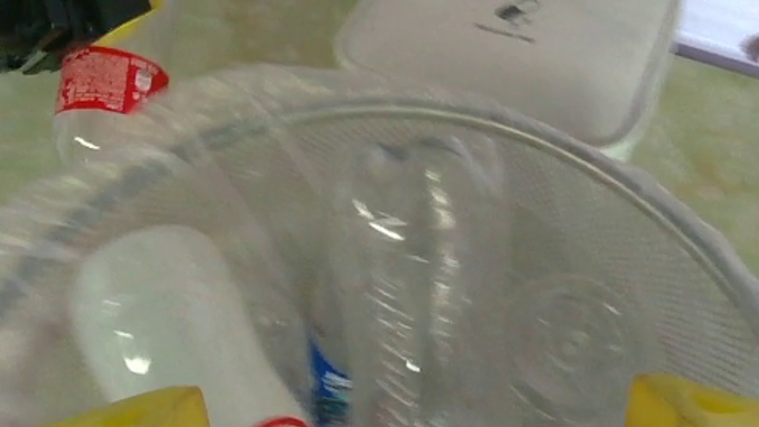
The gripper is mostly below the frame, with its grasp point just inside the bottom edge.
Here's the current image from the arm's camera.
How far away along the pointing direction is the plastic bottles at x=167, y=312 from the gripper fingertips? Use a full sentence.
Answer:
In the gripper's forward direction, the gap from the tips to the plastic bottles at x=167, y=312 measures 0.093 m.
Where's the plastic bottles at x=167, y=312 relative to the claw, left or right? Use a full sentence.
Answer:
Relative to my fingers, the plastic bottles at x=167, y=312 is on my left.
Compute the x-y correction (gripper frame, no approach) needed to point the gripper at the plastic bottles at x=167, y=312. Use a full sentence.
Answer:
The sideways and vertical offset from the gripper's axis to the plastic bottles at x=167, y=312 is 0.080 m to the left and 0.054 m down.
